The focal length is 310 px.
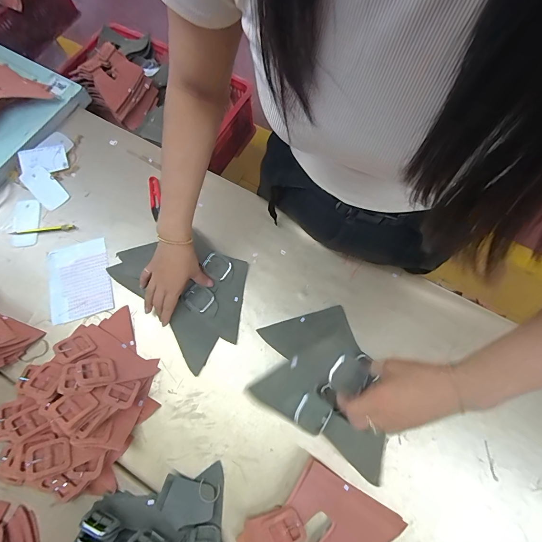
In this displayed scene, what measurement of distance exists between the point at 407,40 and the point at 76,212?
0.65 metres

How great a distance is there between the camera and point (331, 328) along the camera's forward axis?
1.791ft

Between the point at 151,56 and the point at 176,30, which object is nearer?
the point at 176,30

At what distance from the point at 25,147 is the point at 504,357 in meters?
0.90

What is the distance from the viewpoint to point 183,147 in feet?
1.34

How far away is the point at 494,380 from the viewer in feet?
1.02

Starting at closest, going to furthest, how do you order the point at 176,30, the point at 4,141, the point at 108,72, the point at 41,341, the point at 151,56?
the point at 176,30 → the point at 41,341 → the point at 4,141 → the point at 108,72 → the point at 151,56

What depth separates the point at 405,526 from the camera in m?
0.46

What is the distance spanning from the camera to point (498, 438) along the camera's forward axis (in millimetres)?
497

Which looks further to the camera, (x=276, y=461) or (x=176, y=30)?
(x=276, y=461)

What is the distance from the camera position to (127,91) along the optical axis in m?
0.81

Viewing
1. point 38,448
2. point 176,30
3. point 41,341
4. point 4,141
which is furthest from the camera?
point 4,141

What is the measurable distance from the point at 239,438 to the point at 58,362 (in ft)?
1.01

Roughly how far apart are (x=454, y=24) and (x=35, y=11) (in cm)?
162.3

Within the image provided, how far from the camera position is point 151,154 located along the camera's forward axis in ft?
2.17

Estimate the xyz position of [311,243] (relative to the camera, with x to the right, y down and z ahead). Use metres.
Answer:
(0.079, -0.054, 0.611)

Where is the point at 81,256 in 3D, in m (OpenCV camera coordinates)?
(-0.370, -0.028, 0.601)

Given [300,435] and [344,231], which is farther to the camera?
[300,435]

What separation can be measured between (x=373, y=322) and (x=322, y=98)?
440 mm

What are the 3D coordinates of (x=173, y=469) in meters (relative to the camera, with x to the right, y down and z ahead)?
(-0.153, 0.311, 0.494)

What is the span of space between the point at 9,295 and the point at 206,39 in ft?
1.86

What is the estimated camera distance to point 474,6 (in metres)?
0.16

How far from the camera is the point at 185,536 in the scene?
1.451 ft
